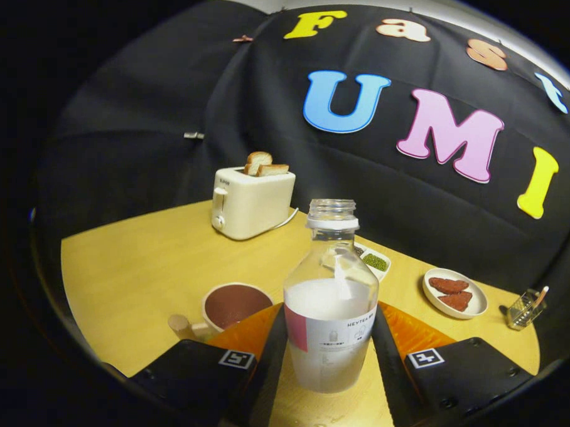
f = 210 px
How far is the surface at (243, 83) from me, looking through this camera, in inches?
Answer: 32.4 inches or so.
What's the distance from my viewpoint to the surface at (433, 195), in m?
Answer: 0.522 meters from the camera.
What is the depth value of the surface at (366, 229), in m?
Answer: It's roughly 0.672 meters from the lens.
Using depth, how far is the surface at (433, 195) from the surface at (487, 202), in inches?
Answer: ~8.0 inches
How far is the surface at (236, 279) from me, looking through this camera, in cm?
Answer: It's roughly 33.4 centimeters from the lens.
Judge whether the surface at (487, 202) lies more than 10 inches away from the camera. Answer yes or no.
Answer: yes
